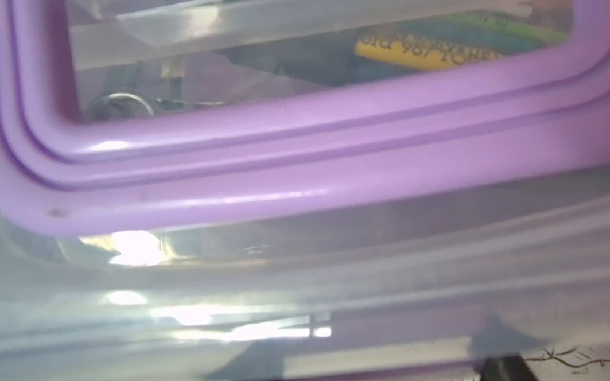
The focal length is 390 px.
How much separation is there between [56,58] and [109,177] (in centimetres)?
2.2

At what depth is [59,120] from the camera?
7.4cm

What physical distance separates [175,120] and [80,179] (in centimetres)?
1.8

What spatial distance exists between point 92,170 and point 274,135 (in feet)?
0.103

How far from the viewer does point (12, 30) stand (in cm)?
7.6

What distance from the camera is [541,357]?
6.07 inches

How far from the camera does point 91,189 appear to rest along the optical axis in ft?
0.246

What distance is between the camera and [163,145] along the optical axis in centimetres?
7.2

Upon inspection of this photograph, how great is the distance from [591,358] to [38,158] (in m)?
0.191

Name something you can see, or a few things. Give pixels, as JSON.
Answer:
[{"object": "purple latch", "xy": [377, 377]}]

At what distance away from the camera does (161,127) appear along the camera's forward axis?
0.071 m

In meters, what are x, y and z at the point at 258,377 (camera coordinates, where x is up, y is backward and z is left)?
(-0.030, -0.076, 0.007)

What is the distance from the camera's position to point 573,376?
0.150m

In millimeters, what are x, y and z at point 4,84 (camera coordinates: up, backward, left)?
(17, -74, 49)

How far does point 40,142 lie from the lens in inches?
2.95
